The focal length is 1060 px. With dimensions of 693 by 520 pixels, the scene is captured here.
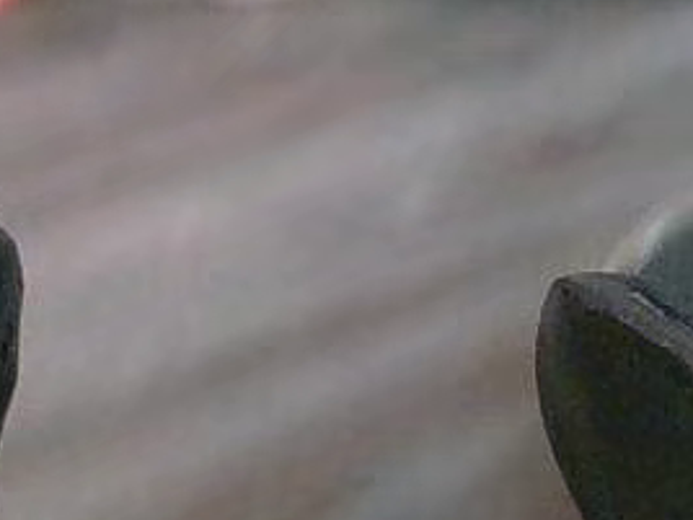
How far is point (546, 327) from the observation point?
0.362 feet

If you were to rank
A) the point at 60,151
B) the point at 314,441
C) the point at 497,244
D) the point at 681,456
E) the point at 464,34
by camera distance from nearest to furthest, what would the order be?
1. the point at 681,456
2. the point at 314,441
3. the point at 497,244
4. the point at 60,151
5. the point at 464,34

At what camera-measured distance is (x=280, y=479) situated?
0.195 metres

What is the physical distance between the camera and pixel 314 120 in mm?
333

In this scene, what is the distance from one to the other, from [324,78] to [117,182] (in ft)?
0.319

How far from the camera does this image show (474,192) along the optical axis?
0.945 feet

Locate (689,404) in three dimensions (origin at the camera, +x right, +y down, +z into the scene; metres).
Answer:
(0.025, 0.010, 0.080)

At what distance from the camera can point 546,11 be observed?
41.8cm

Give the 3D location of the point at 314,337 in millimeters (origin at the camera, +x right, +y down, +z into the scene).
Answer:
(-8, 17, 232)

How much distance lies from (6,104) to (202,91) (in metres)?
0.068

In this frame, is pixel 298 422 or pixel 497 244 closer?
pixel 298 422

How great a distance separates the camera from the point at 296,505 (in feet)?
0.623

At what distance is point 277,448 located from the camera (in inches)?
7.96

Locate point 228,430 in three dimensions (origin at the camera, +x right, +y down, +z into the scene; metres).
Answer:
(-0.023, 0.033, 0.206)

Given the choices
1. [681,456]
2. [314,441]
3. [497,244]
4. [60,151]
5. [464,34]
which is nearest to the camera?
[681,456]

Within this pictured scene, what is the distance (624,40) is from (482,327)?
0.646 ft

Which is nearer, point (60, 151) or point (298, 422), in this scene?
point (298, 422)

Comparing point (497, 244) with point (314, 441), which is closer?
point (314, 441)

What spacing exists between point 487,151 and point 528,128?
0.022 m

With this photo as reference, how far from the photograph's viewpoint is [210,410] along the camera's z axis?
0.693 ft

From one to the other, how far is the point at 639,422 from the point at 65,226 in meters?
0.212

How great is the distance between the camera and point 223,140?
0.321 m

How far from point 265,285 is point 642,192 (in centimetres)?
10.6
